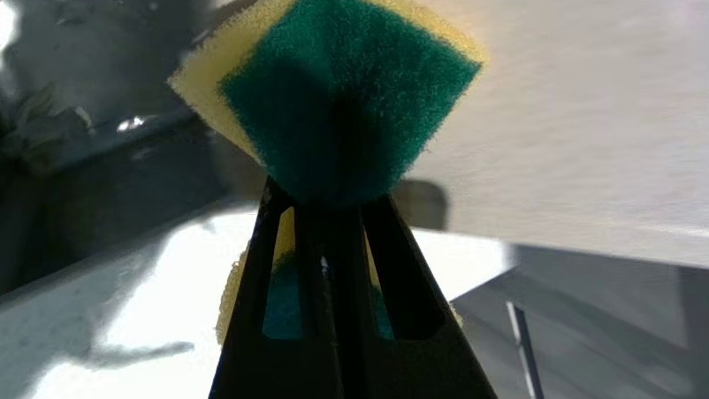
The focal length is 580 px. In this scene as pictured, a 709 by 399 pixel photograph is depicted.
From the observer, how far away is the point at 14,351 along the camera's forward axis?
0.782ft

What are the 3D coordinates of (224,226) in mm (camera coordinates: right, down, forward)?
(-64, 13, 276)

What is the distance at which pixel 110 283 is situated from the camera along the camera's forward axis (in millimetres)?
252

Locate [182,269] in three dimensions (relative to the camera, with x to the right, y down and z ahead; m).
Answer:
(-0.082, 0.033, 0.266)

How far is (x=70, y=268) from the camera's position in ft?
0.801

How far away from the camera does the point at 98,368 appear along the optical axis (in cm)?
25.6

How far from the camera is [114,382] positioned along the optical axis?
0.261m

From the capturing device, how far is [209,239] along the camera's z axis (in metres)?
0.270

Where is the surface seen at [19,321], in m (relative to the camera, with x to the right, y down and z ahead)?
(-0.147, 0.054, 0.237)

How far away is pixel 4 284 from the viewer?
23.5cm

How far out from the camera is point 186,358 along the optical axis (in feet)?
0.899

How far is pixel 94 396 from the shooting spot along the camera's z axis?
0.845 ft
